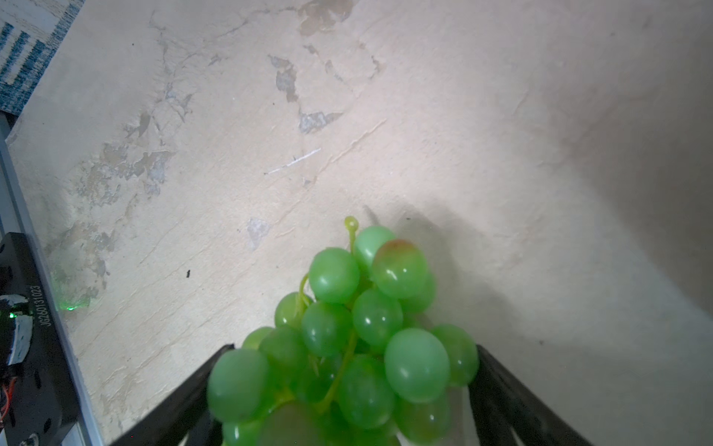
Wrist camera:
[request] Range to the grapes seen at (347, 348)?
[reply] 3.2 inches
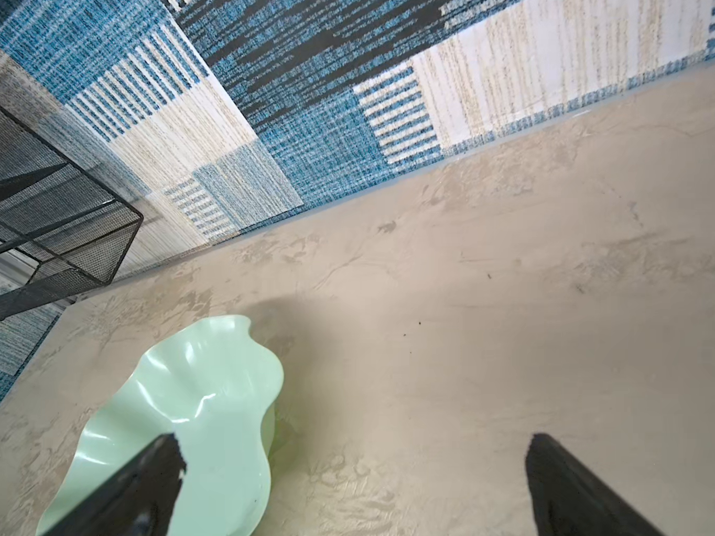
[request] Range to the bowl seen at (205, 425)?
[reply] 13.7 inches
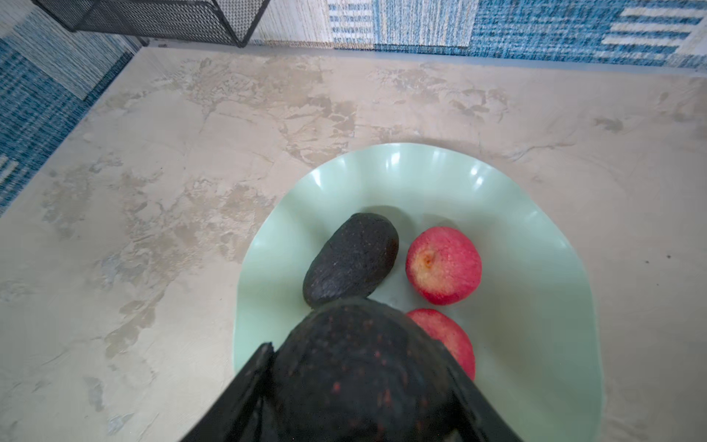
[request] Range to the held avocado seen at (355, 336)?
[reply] 2.7 inches
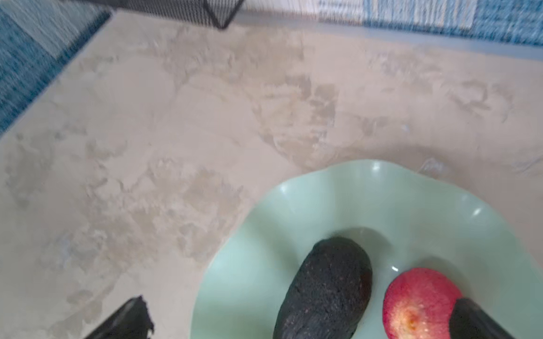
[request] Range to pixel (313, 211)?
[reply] 10.2 inches
